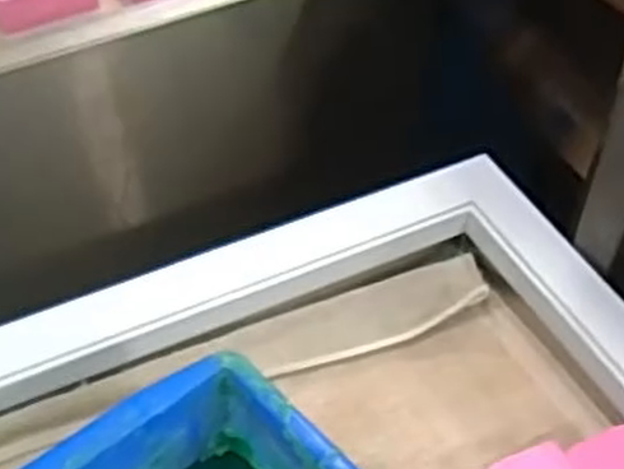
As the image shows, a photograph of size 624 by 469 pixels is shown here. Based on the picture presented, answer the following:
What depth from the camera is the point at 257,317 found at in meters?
0.566

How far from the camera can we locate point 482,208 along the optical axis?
58.9cm

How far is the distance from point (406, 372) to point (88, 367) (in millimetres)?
182

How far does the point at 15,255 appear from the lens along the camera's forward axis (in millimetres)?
703

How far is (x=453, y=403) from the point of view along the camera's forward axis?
53.9 centimetres

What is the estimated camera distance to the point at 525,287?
56.4 cm

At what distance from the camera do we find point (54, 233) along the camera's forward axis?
2.327ft

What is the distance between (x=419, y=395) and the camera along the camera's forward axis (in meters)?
0.544

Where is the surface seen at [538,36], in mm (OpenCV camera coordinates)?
(266, -231, 1131)

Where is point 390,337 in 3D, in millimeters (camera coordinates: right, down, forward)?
(48, 63, 574)

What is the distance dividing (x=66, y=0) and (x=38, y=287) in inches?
8.22

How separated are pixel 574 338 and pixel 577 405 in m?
0.039

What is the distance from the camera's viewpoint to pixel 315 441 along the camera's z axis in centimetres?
41.2

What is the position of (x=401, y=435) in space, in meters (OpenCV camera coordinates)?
(0.050, 0.111, 0.519)

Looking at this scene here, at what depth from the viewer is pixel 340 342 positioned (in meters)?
0.569

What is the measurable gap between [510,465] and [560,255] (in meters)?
0.138

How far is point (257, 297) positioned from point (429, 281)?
10.9 cm
